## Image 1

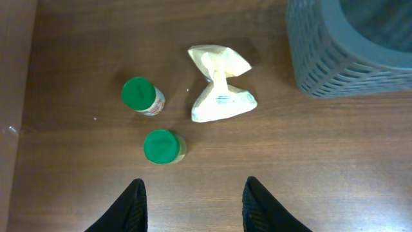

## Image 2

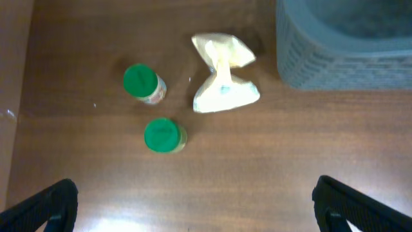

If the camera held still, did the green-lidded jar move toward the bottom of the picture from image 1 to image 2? No.
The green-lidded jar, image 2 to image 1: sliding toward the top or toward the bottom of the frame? Toward the bottom.
